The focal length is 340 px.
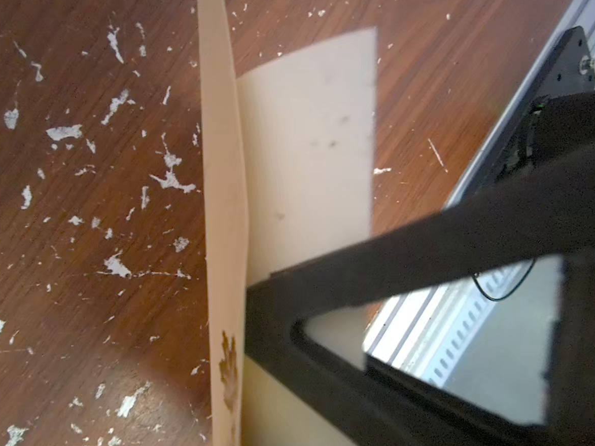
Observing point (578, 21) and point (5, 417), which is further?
point (578, 21)

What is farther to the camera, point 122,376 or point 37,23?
point 122,376

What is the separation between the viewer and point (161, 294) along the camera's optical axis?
194mm

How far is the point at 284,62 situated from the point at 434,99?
0.266 meters

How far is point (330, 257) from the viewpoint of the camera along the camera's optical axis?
2.74 inches

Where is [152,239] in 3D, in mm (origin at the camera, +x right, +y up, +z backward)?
(-86, -9, -188)

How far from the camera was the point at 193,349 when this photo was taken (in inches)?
8.24

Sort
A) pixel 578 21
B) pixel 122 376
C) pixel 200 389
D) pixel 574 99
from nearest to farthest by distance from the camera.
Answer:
pixel 122 376
pixel 200 389
pixel 574 99
pixel 578 21

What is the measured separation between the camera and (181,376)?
207 millimetres

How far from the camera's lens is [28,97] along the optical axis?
14.6 centimetres

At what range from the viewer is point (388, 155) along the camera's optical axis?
0.965ft

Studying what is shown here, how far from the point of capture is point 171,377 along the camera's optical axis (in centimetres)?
20.2

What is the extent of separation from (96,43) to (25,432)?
0.657 feet

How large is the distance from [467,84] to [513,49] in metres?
0.067

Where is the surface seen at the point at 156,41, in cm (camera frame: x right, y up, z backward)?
(-7.7, 9.2, -18.0)

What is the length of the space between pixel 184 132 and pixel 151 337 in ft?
0.387

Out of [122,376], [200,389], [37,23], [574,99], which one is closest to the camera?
[37,23]

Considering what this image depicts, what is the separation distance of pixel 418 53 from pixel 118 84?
0.230m

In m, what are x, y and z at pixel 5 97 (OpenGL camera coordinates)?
(-0.137, 0.056, -0.141)

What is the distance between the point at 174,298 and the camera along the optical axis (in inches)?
7.84

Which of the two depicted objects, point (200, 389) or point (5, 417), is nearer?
point (5, 417)

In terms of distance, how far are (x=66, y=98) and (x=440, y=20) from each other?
282mm

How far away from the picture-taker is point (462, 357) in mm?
394
